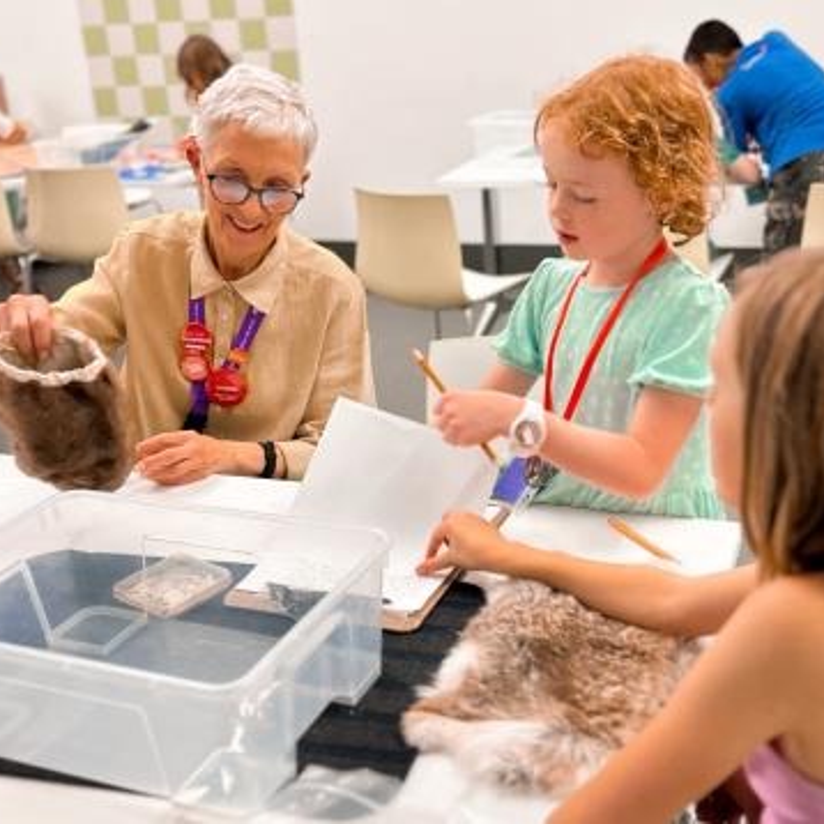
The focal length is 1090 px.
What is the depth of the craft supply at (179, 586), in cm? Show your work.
Endpoints: (113, 593), (232, 575)
True size ~ 12.8 cm
Size in the image = sqrt((232 - 113)**2 + (593 - 575)**2) = 120 px
Depth = focal length * true size / size in the image = 1090 * 12.8 / 120 = 116.3 cm
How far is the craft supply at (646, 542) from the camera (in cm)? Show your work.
Endpoints: (608, 517), (673, 563)
True size ~ 9.5 cm
Size in the image = sqrt((673 - 608)**2 + (563 - 517)**2) = 80 px
Depth = focal length * true size / size in the image = 1090 * 9.5 / 80 = 129.4 cm
